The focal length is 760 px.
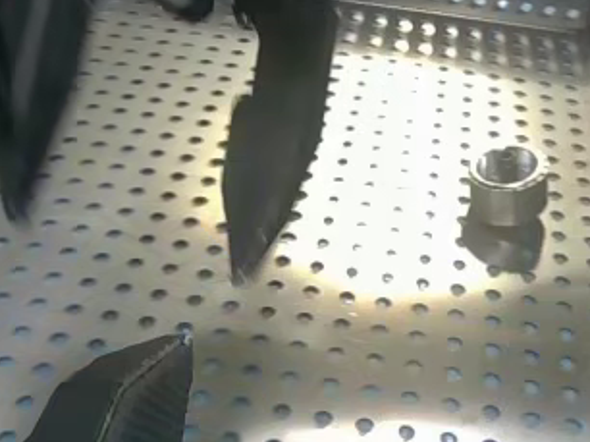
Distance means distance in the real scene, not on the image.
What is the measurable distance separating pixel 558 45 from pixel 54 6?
38.7 cm

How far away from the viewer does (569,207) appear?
0.35 m

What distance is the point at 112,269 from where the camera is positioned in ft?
1.05

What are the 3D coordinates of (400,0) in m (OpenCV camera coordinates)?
(0.068, -0.141, 0.496)

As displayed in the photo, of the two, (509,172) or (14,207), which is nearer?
(14,207)

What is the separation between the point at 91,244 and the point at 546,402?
0.20 meters

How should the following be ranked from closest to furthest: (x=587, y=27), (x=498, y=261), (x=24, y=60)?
(x=24, y=60) → (x=498, y=261) → (x=587, y=27)

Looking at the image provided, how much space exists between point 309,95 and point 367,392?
0.423 ft

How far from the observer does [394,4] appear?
0.49 meters

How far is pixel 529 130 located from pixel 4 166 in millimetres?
310

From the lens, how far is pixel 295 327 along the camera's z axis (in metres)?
0.30

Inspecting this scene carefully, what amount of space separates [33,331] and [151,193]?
90 mm

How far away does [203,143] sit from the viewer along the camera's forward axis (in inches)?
15.22

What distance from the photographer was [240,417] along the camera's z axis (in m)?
0.26

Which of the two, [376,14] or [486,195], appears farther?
[376,14]

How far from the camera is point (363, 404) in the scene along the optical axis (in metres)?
0.27

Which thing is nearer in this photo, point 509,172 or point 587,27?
point 509,172

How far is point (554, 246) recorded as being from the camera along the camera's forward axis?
332 mm

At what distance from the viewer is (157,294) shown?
0.31 metres

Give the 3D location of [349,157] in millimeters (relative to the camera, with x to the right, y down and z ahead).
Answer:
(28, -31, 381)

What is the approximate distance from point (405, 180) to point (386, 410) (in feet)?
0.44

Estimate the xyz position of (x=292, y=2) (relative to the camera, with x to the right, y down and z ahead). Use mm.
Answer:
(-1, -56, 200)

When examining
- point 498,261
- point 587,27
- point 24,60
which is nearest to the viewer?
point 24,60
